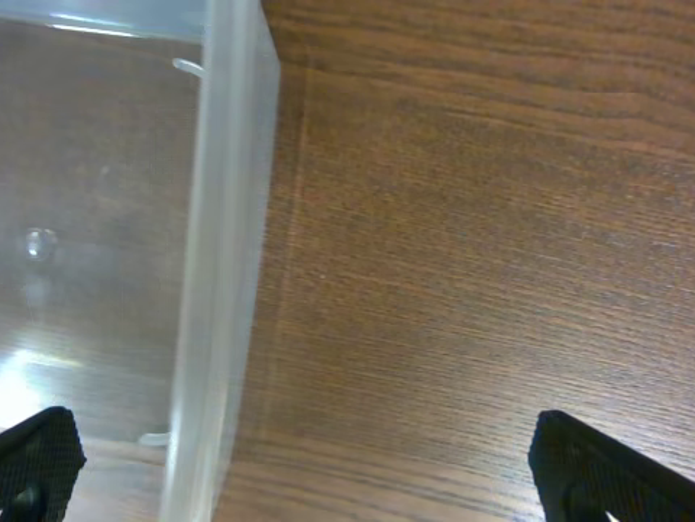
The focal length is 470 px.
lateral move to align with the container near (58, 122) (centimetres) = 9.3 to the left
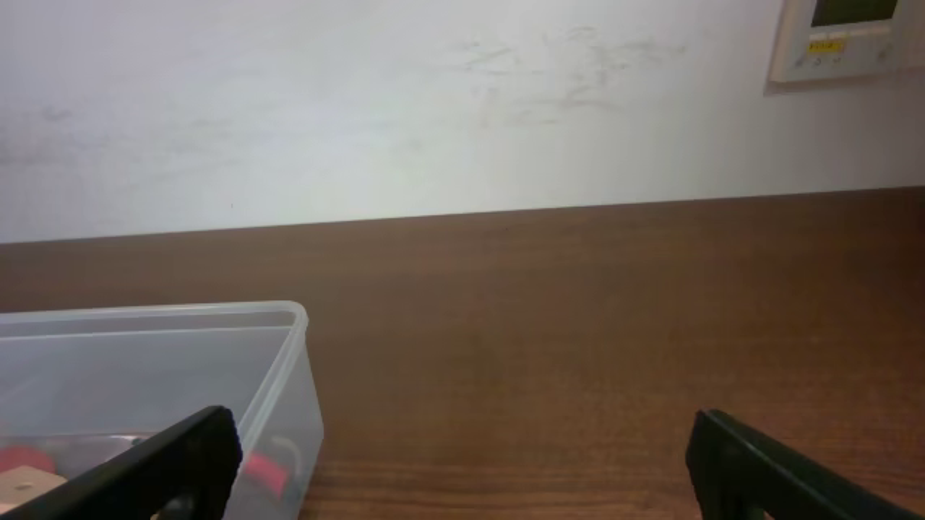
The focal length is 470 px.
lateral move to align with the container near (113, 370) (centimetres) = 23.1 to the left
